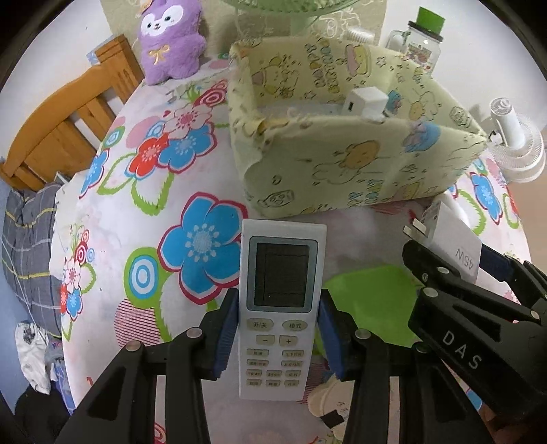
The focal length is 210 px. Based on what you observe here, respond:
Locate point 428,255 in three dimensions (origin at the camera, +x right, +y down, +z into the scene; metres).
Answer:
(0.092, 0.010, 0.103)

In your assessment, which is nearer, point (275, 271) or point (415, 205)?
point (275, 271)

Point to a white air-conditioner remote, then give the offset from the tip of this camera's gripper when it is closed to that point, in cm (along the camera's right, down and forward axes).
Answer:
(280, 307), offset (0.2, 0.1, -2.5)

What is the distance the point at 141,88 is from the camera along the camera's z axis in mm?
283

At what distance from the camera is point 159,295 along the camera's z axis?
0.508ft

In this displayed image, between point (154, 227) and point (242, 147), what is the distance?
0.138 meters

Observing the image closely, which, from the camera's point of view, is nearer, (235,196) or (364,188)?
(364,188)

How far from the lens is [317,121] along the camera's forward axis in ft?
0.257

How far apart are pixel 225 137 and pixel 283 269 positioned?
175 mm

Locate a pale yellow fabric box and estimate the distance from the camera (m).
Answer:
(342,164), 0.104 m

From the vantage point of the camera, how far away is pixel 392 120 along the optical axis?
0.080m

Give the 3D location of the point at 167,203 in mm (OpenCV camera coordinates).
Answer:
(-106, -34, 183)

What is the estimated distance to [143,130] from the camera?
8.97 inches

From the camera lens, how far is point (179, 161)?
20.1cm

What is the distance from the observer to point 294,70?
0.538ft

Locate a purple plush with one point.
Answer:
(171, 40)

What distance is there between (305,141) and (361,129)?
2.7 cm

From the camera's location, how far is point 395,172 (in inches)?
4.57
